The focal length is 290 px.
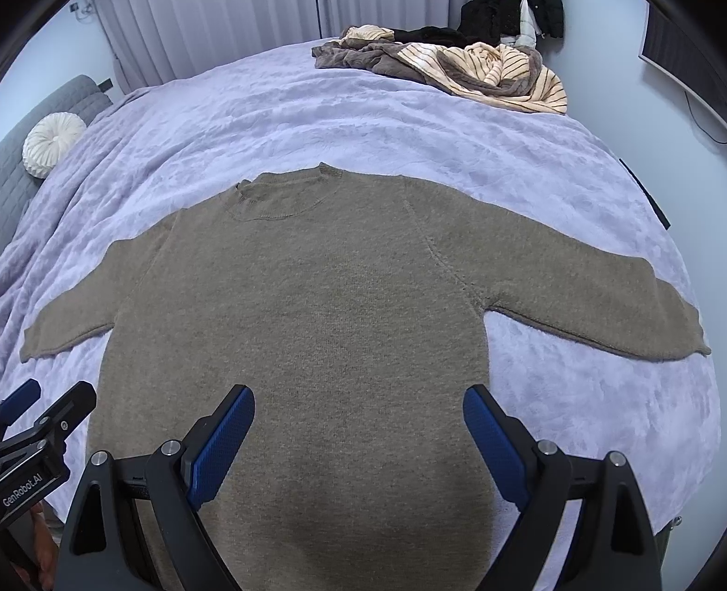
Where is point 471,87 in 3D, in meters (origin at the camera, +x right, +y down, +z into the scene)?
(0.229, -0.444, 0.451)

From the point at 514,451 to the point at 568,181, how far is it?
40.9 centimetres

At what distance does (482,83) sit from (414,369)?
599 mm

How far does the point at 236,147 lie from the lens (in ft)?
1.389

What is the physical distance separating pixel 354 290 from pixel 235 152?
362 mm

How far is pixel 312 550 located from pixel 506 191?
42.1 centimetres

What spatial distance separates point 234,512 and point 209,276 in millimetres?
234

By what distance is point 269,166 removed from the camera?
1.240ft

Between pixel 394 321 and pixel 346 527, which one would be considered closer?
pixel 346 527

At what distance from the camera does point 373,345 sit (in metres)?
0.222

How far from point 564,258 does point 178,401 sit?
0.411 meters

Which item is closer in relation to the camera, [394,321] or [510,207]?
[394,321]

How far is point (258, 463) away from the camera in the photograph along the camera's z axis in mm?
172

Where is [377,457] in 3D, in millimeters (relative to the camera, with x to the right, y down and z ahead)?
(10, 110, 173)

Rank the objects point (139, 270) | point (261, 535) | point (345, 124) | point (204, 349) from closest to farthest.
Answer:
point (261, 535), point (204, 349), point (139, 270), point (345, 124)

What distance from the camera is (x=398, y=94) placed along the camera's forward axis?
448 mm

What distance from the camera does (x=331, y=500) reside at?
0.511 ft

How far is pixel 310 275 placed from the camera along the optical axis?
266mm

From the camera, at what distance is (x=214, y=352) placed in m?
0.226

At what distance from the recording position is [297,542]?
0.449 ft

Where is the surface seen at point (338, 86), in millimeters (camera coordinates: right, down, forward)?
(-52, -464, 502)

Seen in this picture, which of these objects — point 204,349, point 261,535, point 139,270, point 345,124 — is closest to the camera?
point 261,535

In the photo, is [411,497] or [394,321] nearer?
[411,497]
